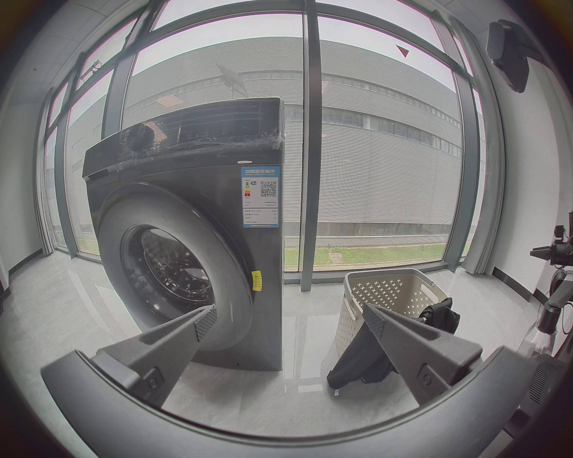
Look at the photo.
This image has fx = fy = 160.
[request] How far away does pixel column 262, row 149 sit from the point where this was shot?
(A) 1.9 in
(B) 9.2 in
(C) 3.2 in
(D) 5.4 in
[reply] B
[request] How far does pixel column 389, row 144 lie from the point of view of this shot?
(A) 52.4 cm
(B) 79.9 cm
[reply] B
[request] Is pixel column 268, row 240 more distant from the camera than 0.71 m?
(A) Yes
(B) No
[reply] B
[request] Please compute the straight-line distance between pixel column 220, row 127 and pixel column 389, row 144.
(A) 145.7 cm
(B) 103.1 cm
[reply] B
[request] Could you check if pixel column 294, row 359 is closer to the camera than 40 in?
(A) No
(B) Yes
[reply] B
